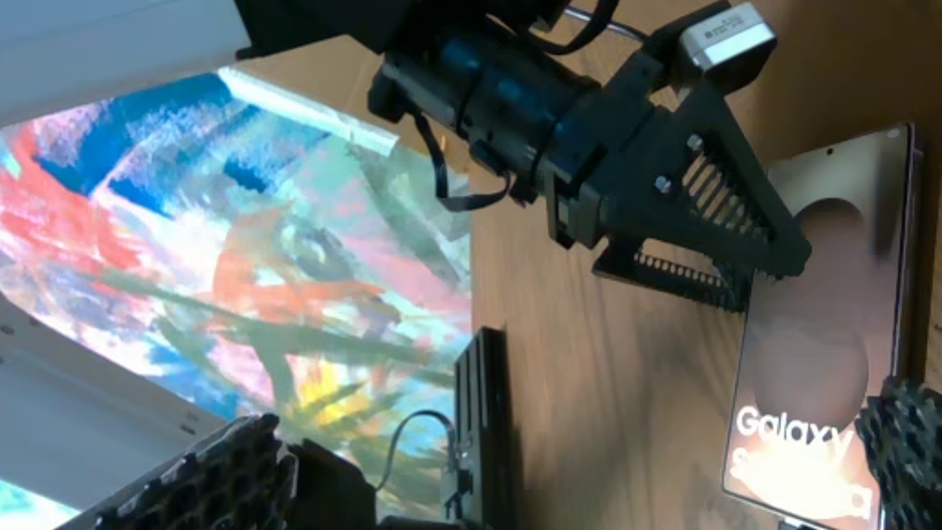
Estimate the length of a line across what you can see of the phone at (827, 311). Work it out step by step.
Real size ≈ 16.0 cm
Edge pixels: (801, 523), (849, 139)
Size in pixels = √((849 - 801)² + (523 - 139)²) = 387 px
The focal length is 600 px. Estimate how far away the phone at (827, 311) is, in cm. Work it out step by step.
Distance from the camera = focal length · real size / size in pixels = 600 · 16.0 / 387 = 24.8 cm
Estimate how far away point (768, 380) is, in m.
0.26
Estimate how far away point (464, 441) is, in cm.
47.4
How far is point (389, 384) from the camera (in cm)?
119.5
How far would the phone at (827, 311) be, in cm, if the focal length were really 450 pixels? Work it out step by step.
Distance from the camera = focal length · real size / size in pixels = 450 · 16.0 / 387 = 18.6 cm
